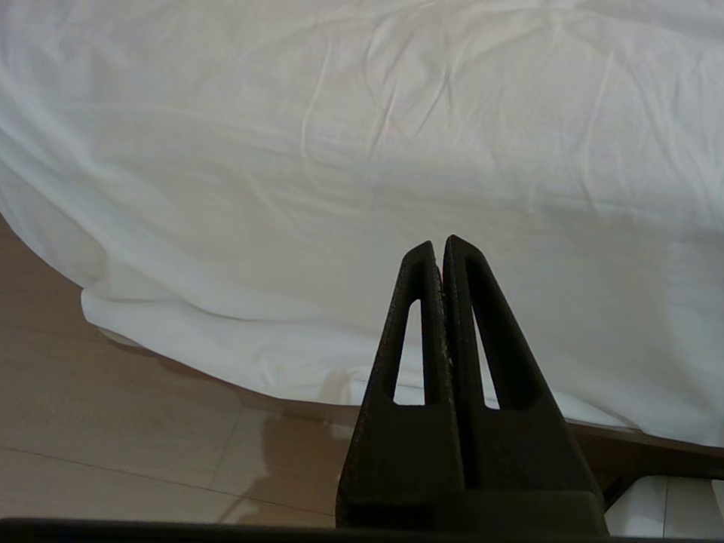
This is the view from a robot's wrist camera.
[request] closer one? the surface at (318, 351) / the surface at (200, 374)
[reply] surface at (318, 351)
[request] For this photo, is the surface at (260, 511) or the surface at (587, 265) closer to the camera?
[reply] surface at (587, 265)
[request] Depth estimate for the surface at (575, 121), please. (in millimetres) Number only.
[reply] 312
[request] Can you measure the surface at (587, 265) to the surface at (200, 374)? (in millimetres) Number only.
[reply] 676
